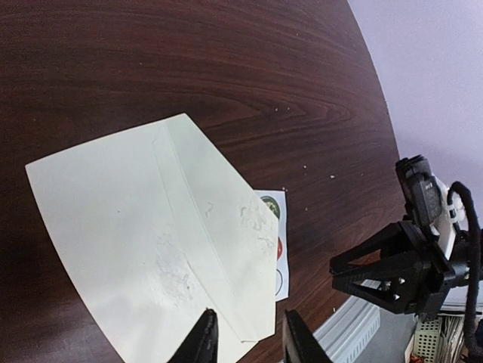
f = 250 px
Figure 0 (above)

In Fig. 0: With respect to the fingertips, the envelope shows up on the left side of the frame.
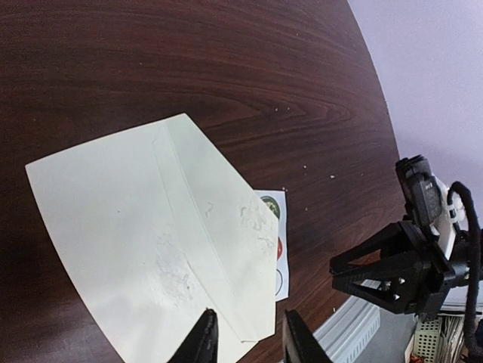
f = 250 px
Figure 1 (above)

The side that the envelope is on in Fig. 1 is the left.
